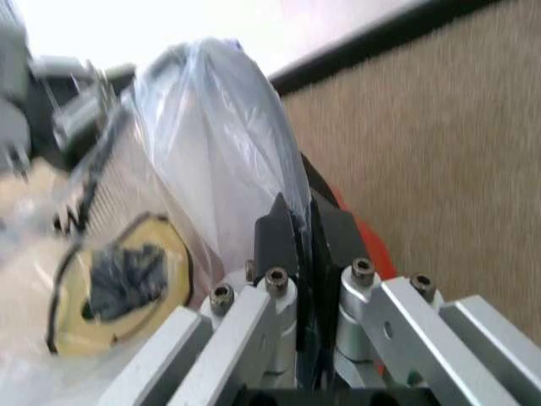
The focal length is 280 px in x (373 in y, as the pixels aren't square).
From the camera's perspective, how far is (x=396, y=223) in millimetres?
376

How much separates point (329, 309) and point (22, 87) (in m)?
0.260

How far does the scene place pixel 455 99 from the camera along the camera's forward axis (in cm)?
37.3

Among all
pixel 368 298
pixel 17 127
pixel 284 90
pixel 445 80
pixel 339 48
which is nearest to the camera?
pixel 368 298

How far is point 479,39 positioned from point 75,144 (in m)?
0.492

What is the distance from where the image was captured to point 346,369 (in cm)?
9.5

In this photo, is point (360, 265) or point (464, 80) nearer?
point (360, 265)

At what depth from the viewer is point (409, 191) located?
0.378m

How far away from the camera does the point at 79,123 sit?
0.736ft

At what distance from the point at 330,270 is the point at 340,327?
1.5cm

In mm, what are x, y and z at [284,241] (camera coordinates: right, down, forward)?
(6, 10, 102)

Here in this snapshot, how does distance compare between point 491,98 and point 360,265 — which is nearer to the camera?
point 360,265

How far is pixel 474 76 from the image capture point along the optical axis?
1.198 ft

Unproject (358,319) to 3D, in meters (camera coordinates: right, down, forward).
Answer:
(0.029, 0.027, 0.088)

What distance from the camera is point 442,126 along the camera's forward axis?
0.374 metres

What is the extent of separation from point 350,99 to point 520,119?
0.228 meters

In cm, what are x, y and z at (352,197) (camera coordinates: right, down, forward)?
(13.2, -0.9, 42.6)

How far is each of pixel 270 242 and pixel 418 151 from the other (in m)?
0.359

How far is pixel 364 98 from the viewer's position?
459 mm

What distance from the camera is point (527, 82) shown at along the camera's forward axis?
1.081ft

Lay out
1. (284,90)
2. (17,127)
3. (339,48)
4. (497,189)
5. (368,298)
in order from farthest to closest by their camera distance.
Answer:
1. (284,90)
2. (339,48)
3. (497,189)
4. (17,127)
5. (368,298)

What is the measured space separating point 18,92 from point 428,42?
0.498m
